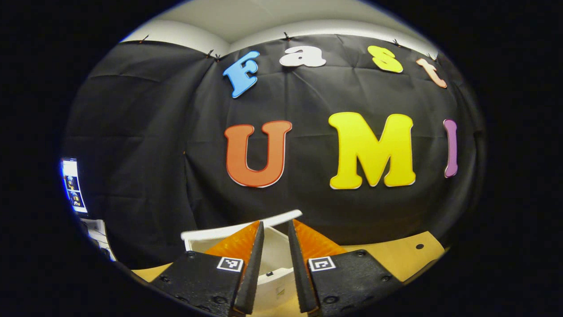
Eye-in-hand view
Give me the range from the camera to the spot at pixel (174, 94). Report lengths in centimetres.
Approx. 56.1 centimetres
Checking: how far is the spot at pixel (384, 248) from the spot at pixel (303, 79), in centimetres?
Approx. 91.6 centimetres
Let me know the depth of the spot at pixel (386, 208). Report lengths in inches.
Approx. 15.2 inches
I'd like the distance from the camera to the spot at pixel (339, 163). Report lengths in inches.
Approx. 18.2 inches
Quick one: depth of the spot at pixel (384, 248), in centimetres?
Approx. 37.3 centimetres
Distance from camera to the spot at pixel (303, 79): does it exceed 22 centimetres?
Yes
